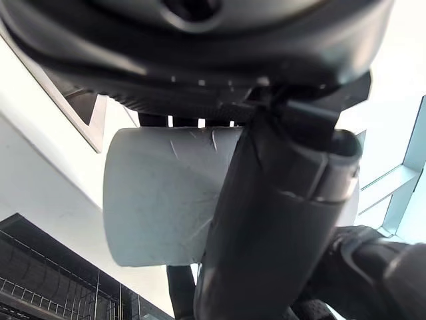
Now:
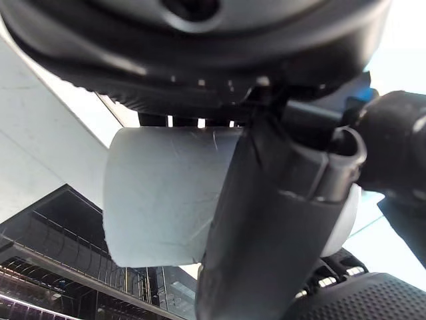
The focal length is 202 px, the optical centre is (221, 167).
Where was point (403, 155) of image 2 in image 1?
moved
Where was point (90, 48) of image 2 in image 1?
on the gripper
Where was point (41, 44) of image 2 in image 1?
on the gripper
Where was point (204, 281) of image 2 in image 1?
on the gripper
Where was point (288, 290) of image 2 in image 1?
on the gripper
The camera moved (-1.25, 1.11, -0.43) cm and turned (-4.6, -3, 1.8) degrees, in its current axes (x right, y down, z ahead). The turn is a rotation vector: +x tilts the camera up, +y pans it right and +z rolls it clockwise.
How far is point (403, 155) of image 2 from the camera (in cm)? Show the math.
Match in image 1: it moved, so can't triangulate
Depth by eye ≈ 6.2 cm
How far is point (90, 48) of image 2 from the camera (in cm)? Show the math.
Match in image 1: it moves with the camera, so can't triangulate
Depth by eye ≈ 4.2 cm
